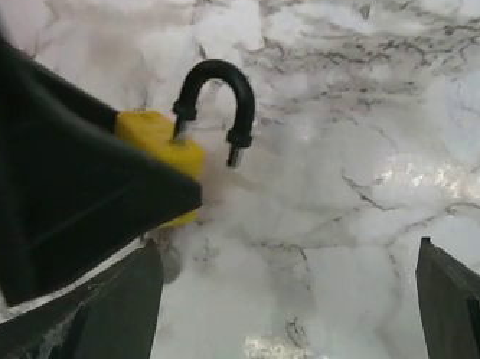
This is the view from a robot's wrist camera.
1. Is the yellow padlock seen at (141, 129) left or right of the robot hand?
left
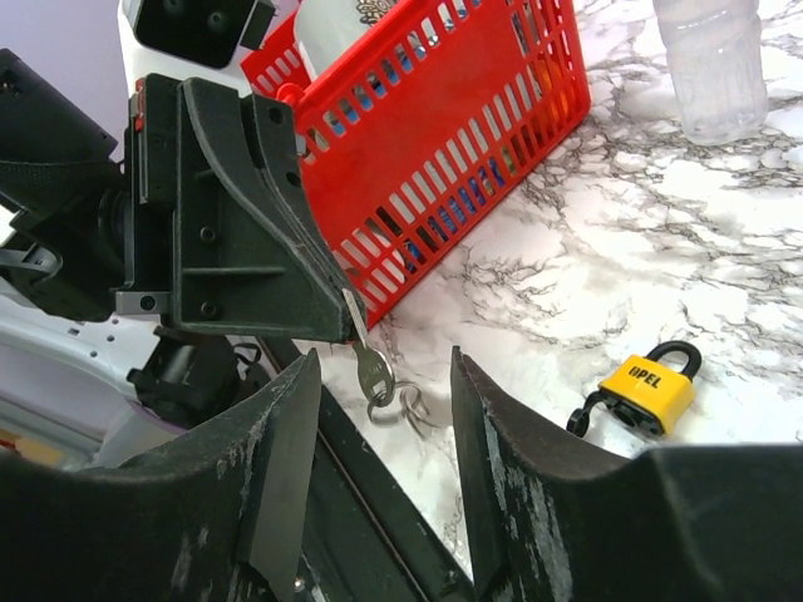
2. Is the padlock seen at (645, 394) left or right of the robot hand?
right
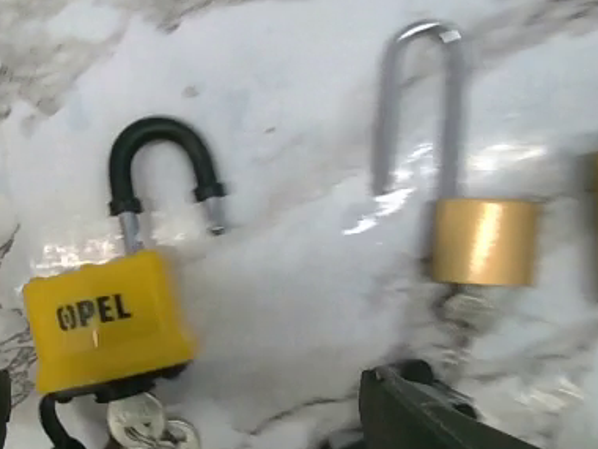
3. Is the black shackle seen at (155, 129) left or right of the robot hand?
left
